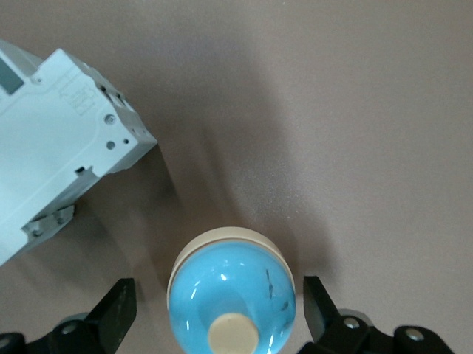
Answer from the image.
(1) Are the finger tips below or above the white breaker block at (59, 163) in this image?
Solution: The finger tips appear below the white breaker block at (59, 163) in the image.
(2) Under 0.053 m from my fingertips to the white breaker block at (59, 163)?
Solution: no
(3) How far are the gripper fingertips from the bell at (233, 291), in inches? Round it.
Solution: Close to 2 in.
